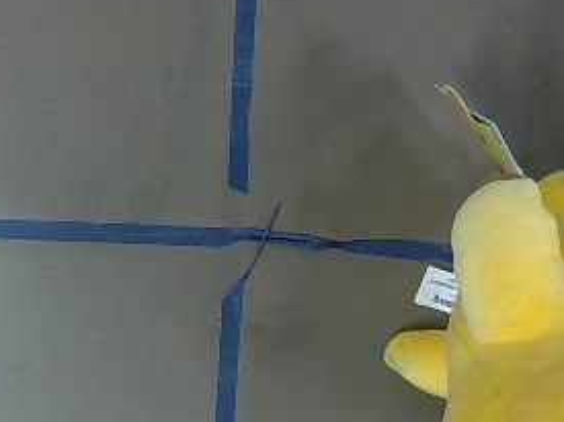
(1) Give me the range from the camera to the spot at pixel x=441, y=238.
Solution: 48.5 cm
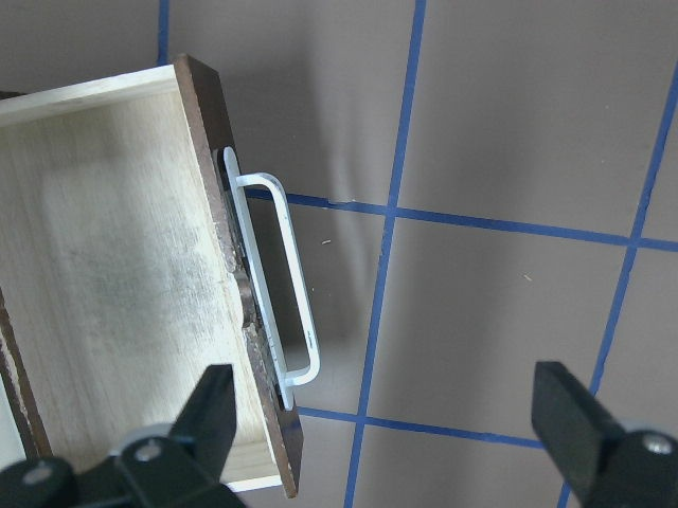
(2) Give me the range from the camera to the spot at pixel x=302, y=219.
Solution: 49.8 cm
